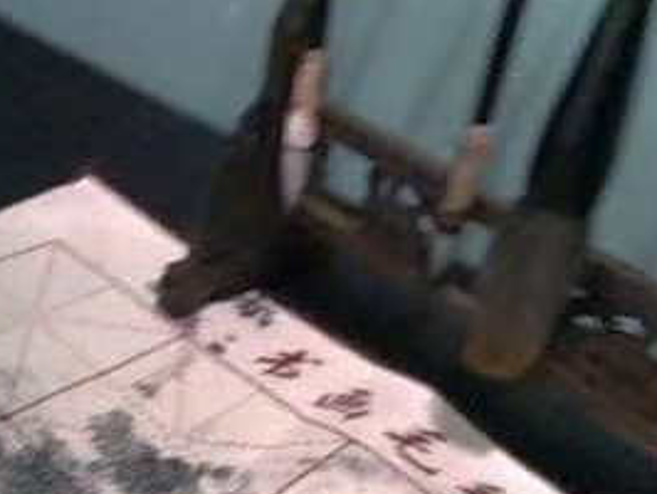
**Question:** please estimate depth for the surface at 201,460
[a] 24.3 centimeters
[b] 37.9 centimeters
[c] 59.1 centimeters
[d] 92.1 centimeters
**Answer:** b

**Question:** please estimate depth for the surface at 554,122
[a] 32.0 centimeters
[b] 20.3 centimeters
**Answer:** a

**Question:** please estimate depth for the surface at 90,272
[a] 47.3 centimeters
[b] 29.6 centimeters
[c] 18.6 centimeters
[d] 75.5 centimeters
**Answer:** a

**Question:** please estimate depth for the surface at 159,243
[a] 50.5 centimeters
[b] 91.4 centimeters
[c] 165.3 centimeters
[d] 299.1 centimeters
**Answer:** a

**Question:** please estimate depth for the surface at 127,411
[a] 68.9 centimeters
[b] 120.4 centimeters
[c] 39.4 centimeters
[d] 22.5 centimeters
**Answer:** c

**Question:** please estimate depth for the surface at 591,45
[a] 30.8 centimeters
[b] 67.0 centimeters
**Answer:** a

